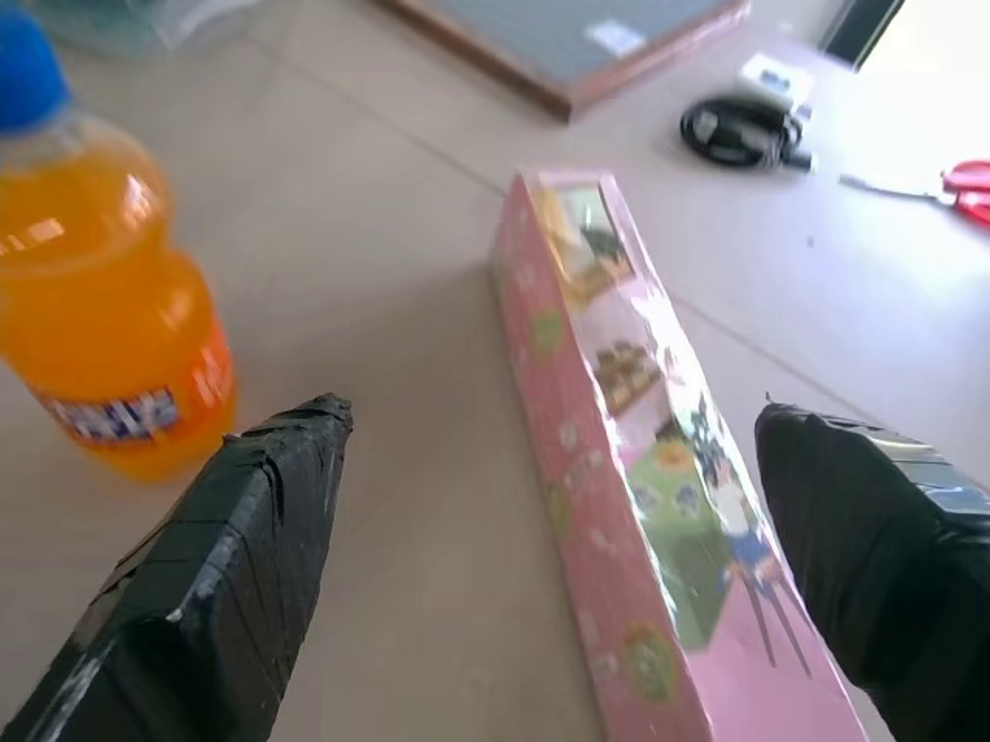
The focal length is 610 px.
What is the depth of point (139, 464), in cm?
21.0
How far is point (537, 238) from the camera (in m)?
0.256
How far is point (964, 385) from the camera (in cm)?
32.5
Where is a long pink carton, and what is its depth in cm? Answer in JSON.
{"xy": [650, 493], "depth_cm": 19.1}
